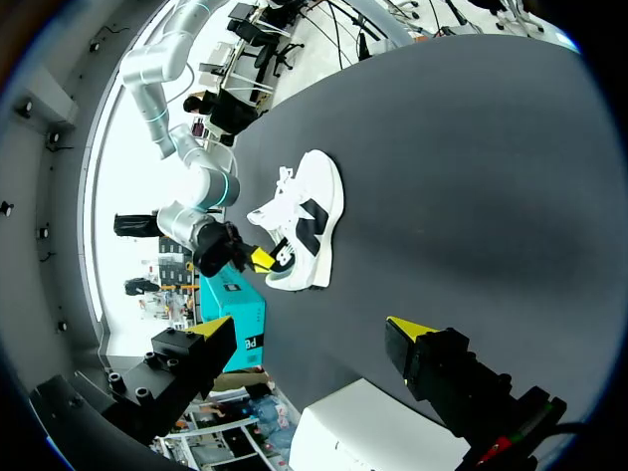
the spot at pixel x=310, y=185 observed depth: 39.9 centimeters
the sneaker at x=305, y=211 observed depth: 38.4 centimeters
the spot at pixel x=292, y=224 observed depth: 37.2 centimeters
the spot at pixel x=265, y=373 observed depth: 237.7 centimeters
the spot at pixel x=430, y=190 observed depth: 27.0 centimeters
